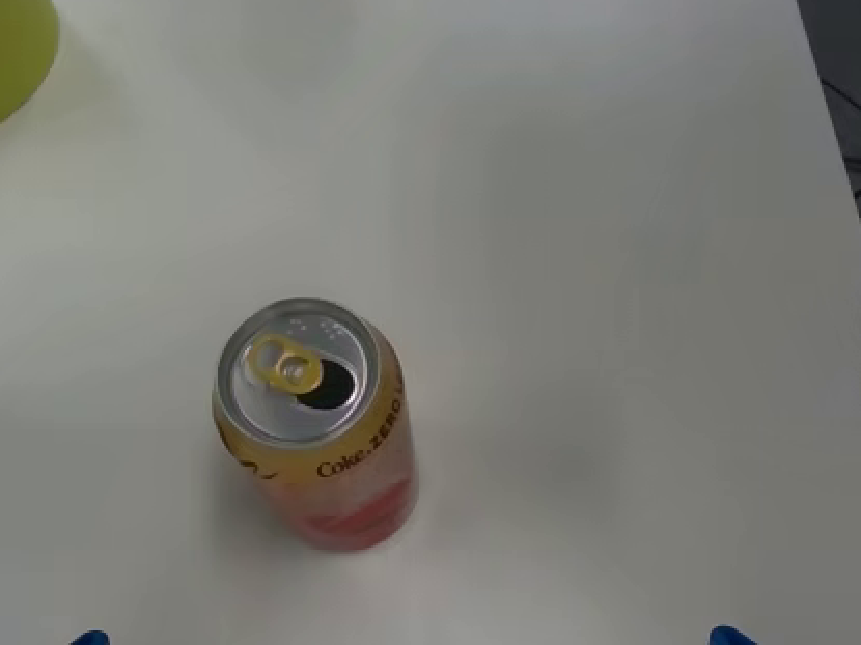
**Give me the range from the camera to the can at pixel 324,413.
1. 43.4 cm
2. 26.3 cm**
2.

**How wide is the can at pixel 324,413, for grasping purposes?
1. 19.4 cm
2. 6.2 cm
3. 13.3 cm
4. 9.1 cm**
2.

